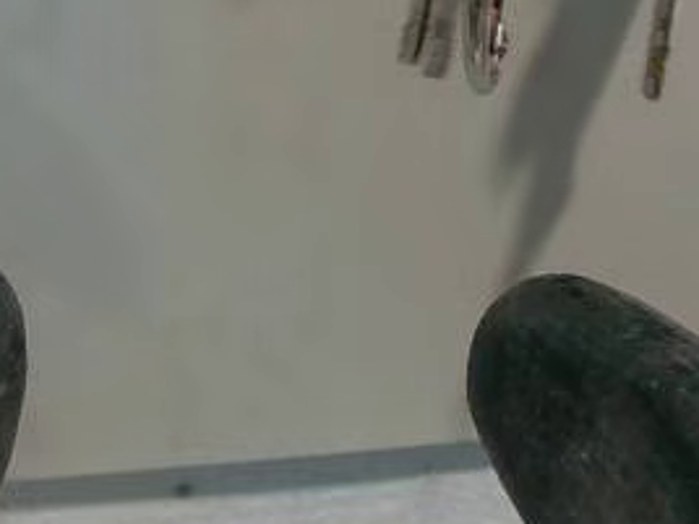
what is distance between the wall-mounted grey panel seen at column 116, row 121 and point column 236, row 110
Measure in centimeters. 2.5 cm.
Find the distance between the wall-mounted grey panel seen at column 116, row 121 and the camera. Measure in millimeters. 213 mm.
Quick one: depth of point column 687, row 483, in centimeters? 7.4 cm.
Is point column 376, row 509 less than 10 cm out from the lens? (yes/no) No.
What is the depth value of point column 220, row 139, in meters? 0.222 m.
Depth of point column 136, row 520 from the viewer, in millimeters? 257 mm.
